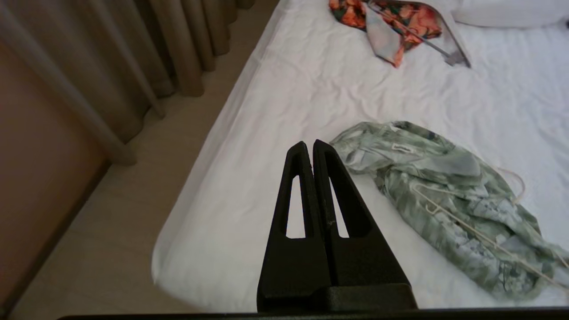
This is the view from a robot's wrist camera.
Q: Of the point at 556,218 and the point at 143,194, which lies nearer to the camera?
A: The point at 556,218.
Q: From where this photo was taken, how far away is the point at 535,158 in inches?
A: 27.7 inches.
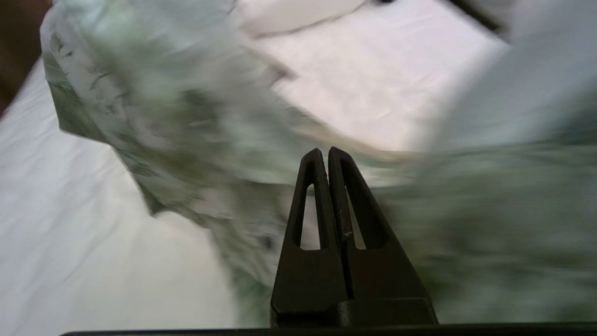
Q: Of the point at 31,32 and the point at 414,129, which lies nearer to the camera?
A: The point at 414,129.
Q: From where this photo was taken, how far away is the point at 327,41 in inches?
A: 30.5 inches.
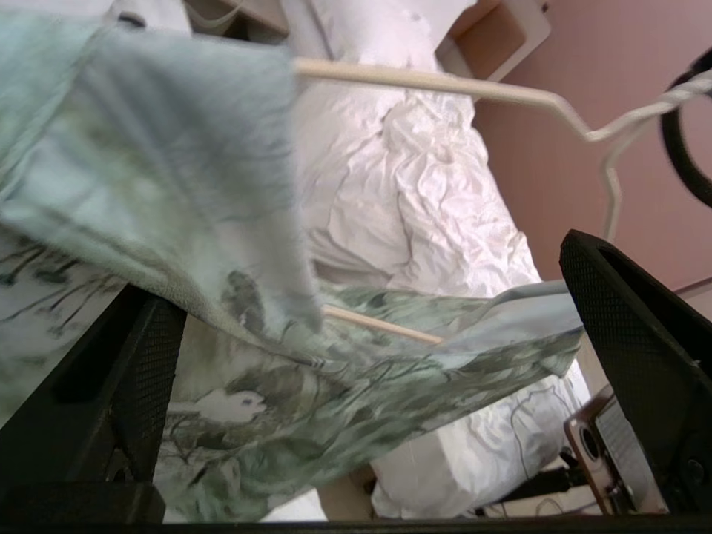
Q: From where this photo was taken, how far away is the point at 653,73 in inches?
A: 84.9 inches.
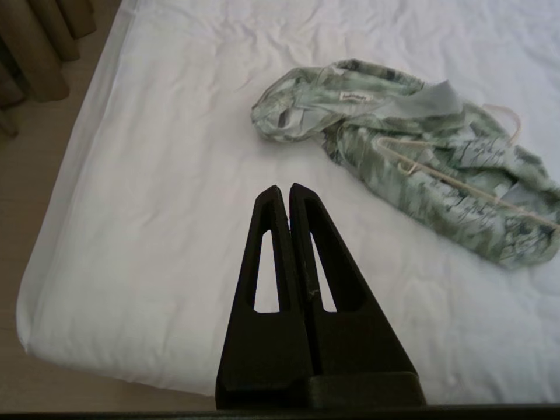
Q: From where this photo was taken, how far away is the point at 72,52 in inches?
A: 58.7 inches.
